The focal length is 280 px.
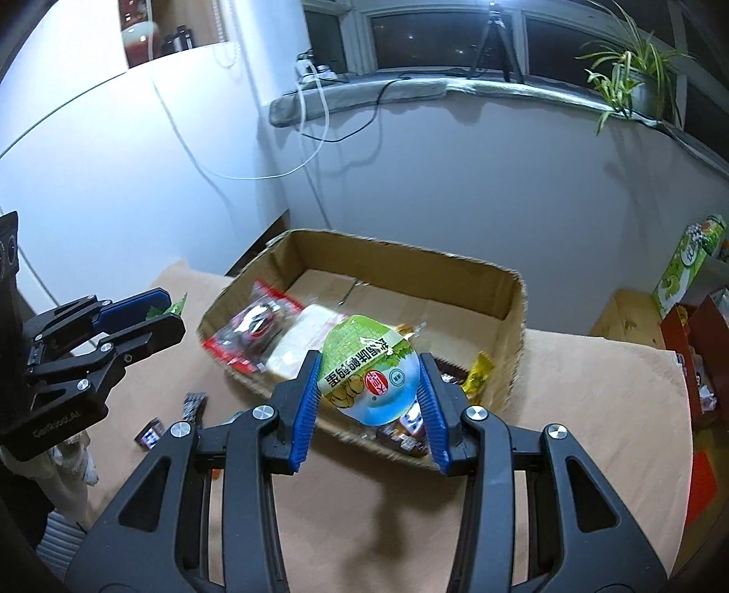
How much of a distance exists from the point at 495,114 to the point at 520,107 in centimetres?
5.5

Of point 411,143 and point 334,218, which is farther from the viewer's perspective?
point 334,218

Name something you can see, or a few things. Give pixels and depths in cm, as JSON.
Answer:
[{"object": "open brown cardboard box", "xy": [497, 292], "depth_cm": 24.0}, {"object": "round green-lidded jelly cup", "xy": [370, 377], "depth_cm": 10.5}]

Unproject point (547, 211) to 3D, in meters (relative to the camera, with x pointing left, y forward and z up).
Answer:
(-0.399, 0.509, 0.168)

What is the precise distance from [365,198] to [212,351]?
1.835ft

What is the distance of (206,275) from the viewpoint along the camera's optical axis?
395mm

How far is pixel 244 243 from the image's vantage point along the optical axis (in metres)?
0.663

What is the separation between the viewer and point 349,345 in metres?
0.115

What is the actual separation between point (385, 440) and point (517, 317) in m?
0.140

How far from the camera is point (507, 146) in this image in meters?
0.458

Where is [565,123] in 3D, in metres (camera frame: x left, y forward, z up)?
(-0.381, 0.368, 0.316)

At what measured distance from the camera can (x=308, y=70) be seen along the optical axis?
62.3 cm

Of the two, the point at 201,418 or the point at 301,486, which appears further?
the point at 201,418

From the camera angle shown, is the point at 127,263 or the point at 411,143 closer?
the point at 127,263

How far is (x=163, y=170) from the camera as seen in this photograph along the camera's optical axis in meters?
0.397

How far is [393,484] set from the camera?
0.570 feet

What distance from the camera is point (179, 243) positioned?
0.477 m

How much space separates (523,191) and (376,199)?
35.0 cm
